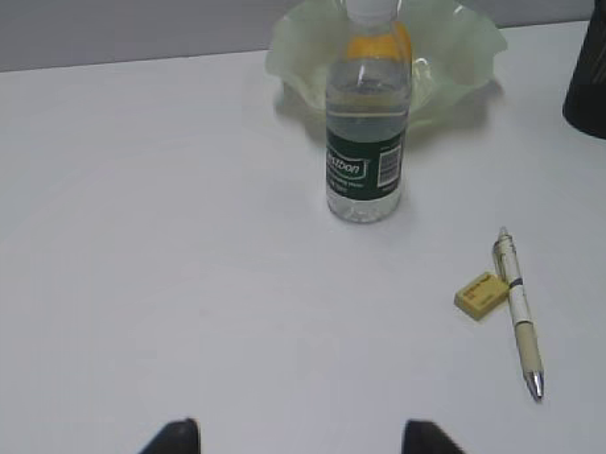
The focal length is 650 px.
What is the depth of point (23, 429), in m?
0.397
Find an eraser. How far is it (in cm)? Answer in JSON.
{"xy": [487, 291], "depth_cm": 44.2}
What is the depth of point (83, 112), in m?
0.627
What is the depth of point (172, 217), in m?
0.521
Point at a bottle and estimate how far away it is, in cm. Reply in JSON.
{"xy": [367, 91], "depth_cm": 43.1}
